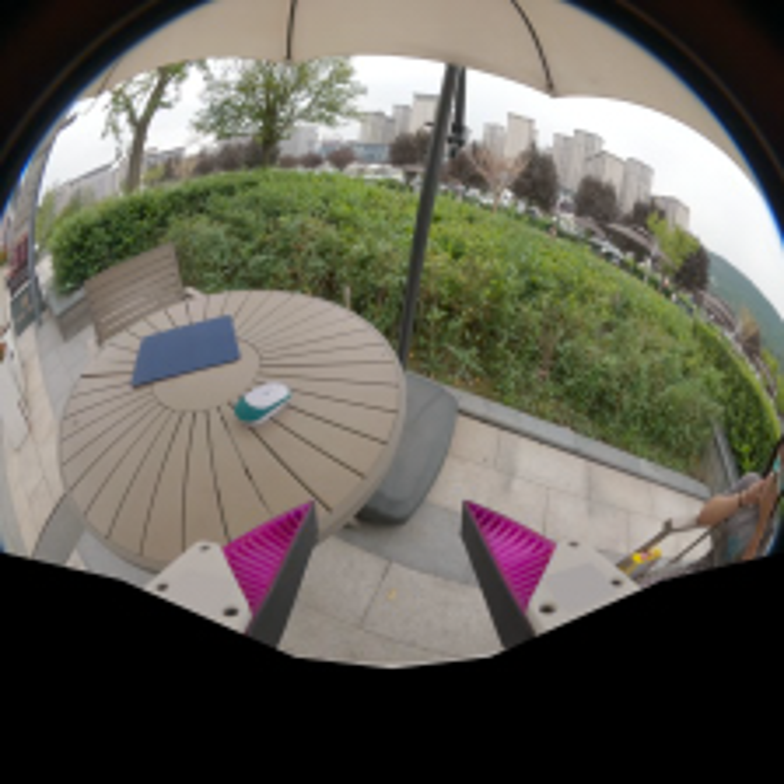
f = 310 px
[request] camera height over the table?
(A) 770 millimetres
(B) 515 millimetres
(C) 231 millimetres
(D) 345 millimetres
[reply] (D)
